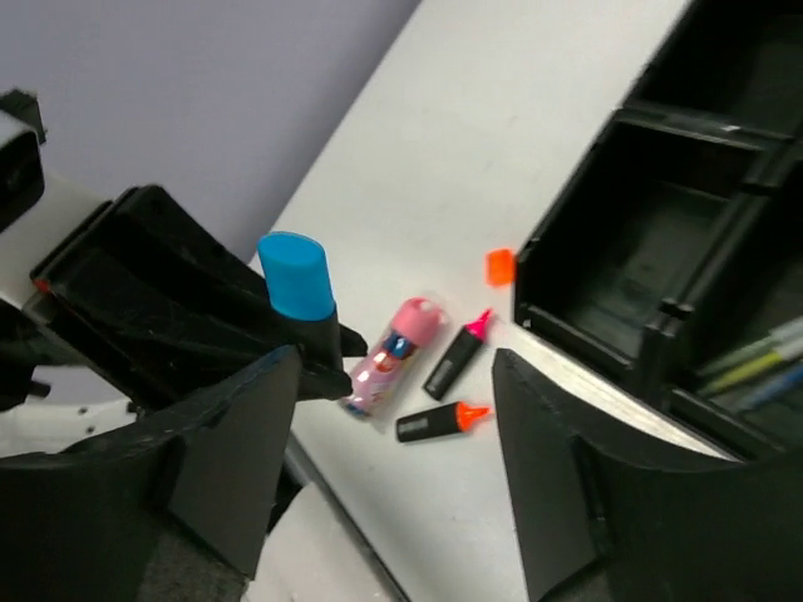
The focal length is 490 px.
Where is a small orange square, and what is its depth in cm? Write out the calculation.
Location: (501, 266)
Opposite edges: (499, 248), (499, 287)
Span in pixels = 287 - 248 = 39 px
True span ~ 3.8 cm
Distance = focal length * true span / span in pixels = 490 * 3.8 / 39 = 47.7 cm
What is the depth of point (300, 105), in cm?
74.2
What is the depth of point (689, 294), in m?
0.297
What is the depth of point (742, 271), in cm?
32.0
